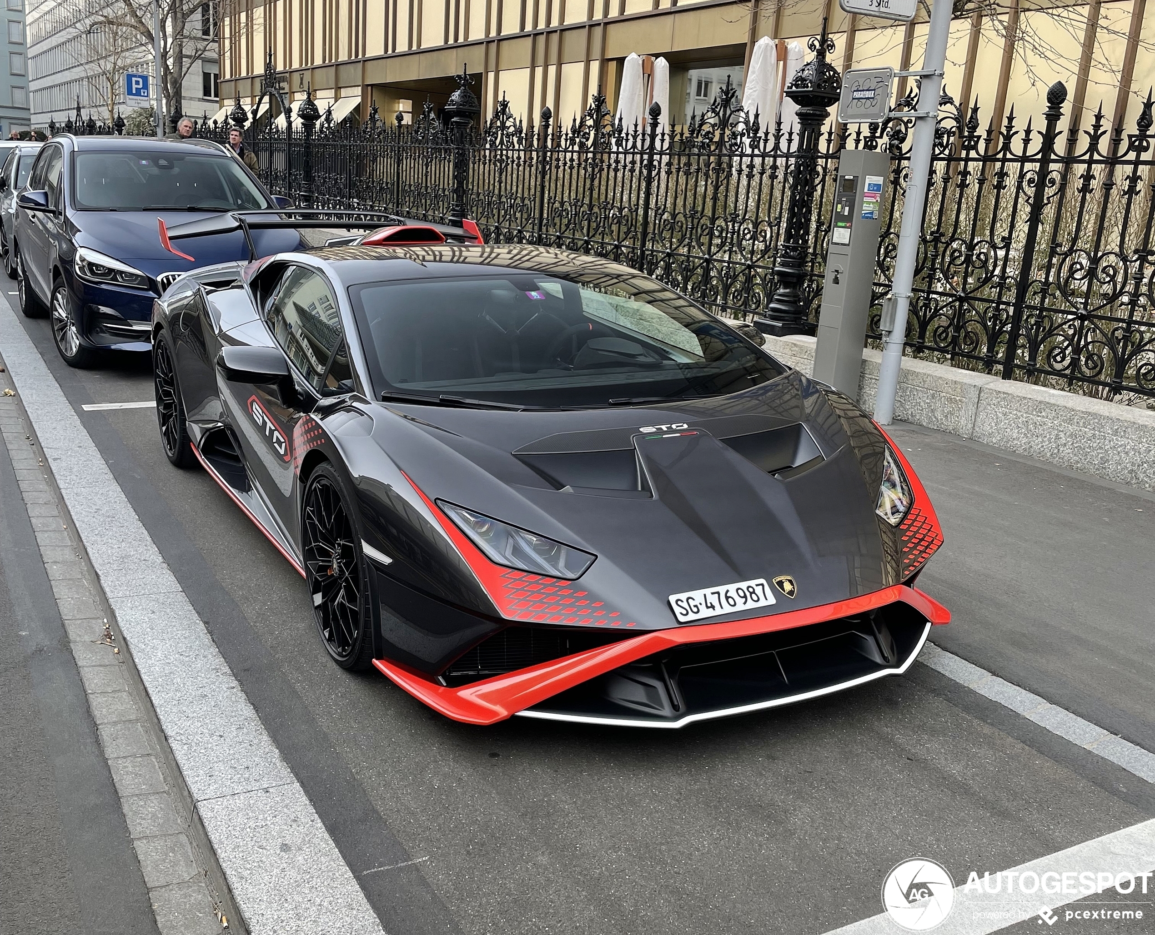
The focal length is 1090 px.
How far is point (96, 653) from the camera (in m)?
4.117
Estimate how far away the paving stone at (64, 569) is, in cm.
494.1
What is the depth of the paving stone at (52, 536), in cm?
532.8
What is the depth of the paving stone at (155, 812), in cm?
311.9
